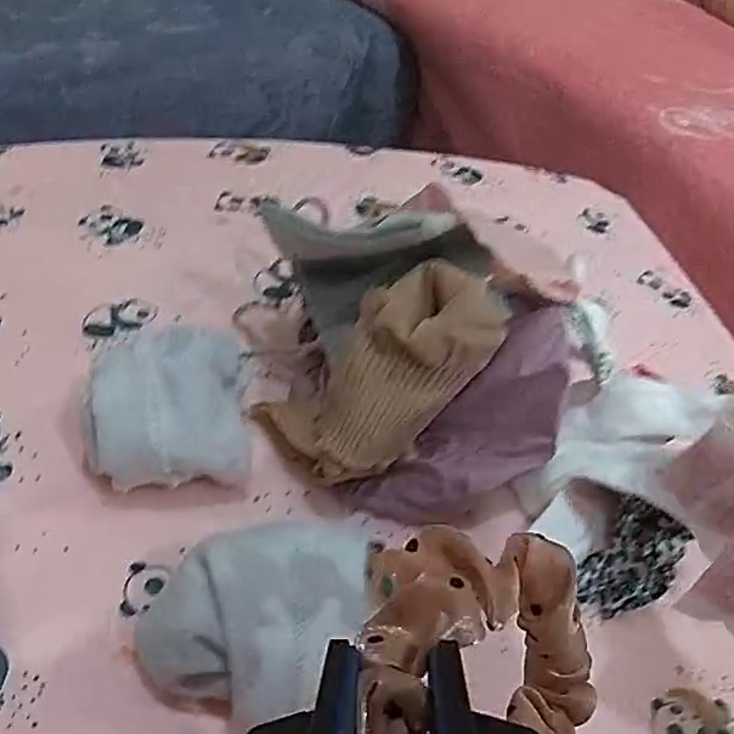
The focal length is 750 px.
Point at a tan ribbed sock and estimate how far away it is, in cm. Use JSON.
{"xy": [427, 337], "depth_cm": 23.1}
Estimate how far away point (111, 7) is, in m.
0.594
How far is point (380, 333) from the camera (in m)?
0.234
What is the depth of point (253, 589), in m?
0.194
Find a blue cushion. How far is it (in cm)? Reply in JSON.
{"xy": [184, 41], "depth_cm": 56.0}
